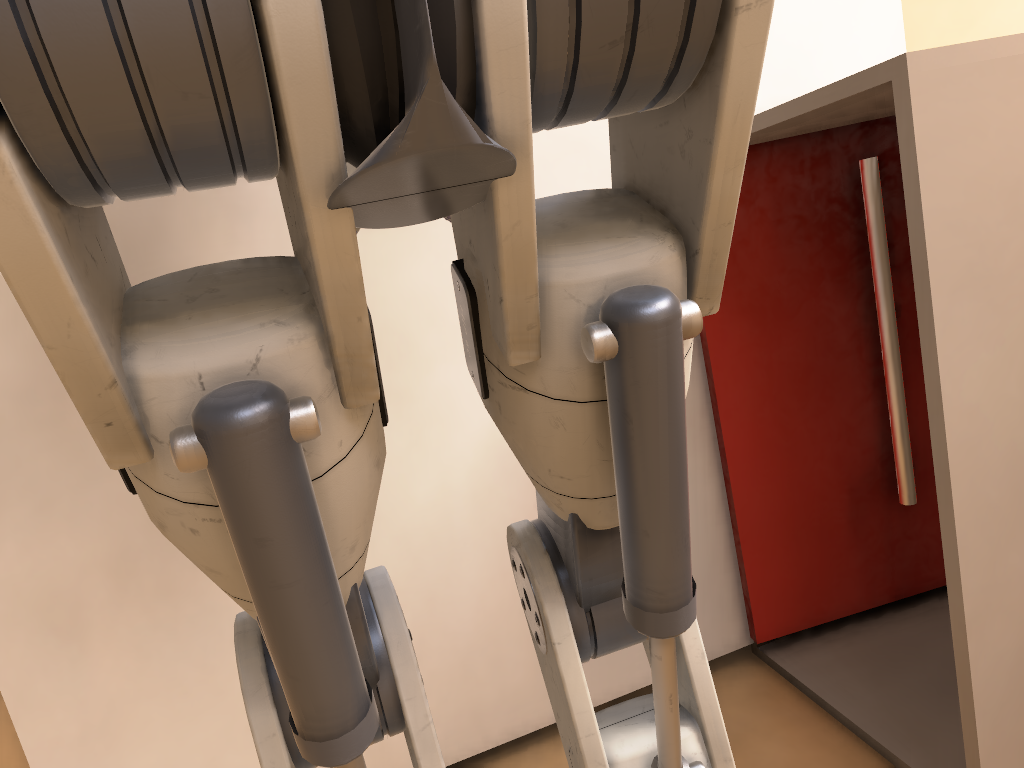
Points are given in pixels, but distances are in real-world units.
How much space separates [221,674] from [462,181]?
0.722 meters

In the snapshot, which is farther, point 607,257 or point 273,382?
point 607,257

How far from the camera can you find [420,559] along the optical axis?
799mm

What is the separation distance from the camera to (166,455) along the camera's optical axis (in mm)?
239

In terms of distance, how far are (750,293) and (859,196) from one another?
183 millimetres

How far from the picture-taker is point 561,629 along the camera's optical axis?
385 mm

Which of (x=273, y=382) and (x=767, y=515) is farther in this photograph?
(x=767, y=515)

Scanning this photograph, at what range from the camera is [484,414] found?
0.800m

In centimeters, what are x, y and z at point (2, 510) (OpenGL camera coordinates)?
(-49.7, -12.3, -67.5)

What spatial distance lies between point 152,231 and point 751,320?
0.678 metres

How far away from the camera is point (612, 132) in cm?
31.6

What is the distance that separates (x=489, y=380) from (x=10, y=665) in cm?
68.3

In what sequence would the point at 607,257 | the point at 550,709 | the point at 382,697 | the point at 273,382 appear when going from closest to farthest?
the point at 273,382
the point at 607,257
the point at 382,697
the point at 550,709

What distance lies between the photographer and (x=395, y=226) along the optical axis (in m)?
0.238

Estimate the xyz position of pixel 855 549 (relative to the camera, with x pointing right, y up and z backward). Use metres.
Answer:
(0.462, -0.222, -0.930)

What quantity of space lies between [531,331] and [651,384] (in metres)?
0.050

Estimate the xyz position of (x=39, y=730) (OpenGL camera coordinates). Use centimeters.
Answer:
(-48.3, -35.4, -70.7)

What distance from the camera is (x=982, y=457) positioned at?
570mm

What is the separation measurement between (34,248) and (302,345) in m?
0.082

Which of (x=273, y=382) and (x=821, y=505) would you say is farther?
(x=821, y=505)

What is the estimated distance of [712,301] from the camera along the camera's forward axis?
28.8cm

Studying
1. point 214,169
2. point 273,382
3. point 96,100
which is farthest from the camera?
point 273,382

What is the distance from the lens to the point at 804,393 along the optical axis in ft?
2.898
